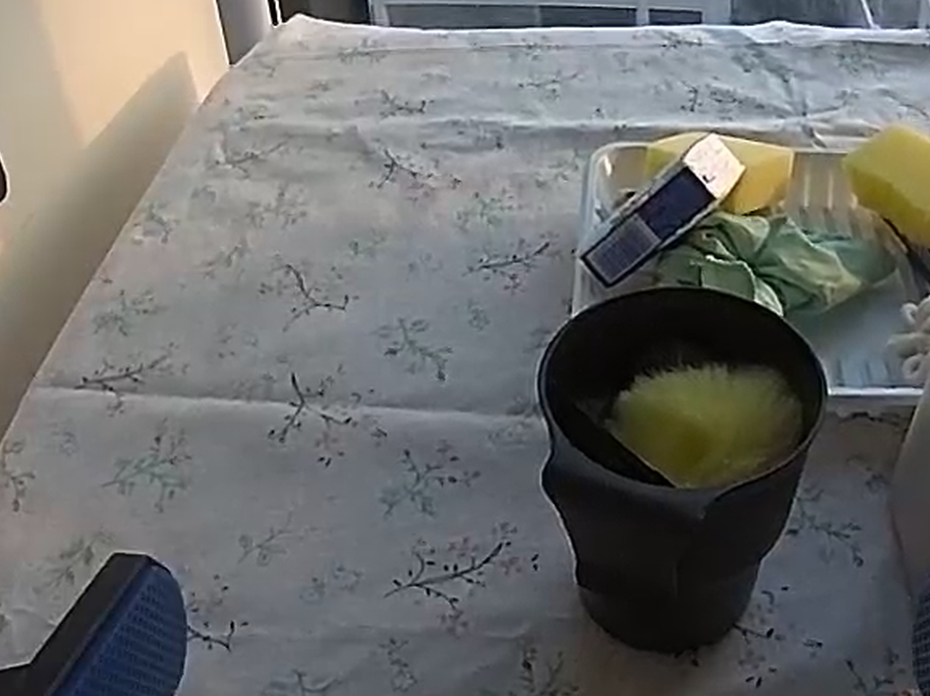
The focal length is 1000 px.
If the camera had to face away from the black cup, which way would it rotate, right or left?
Left
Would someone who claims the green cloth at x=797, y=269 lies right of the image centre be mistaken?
No
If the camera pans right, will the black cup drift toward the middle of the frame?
Yes
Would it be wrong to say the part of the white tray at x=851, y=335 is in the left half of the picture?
Yes
